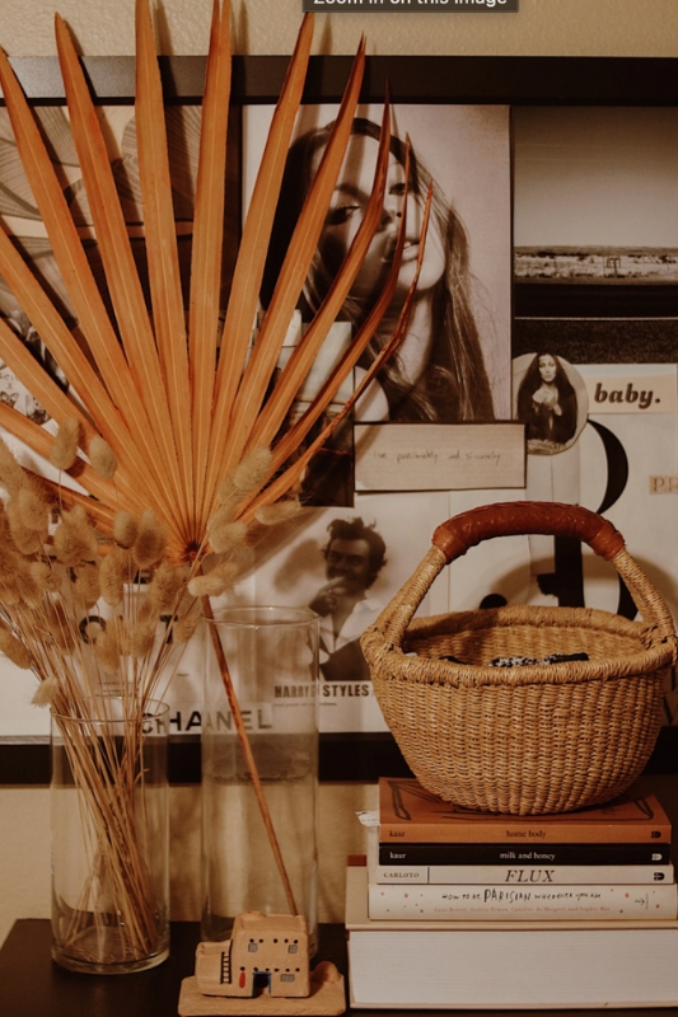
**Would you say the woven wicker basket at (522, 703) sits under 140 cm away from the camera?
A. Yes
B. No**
A.

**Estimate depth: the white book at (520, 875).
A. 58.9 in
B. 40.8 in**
B.

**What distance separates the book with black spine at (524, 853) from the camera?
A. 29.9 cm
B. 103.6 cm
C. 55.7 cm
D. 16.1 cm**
B.

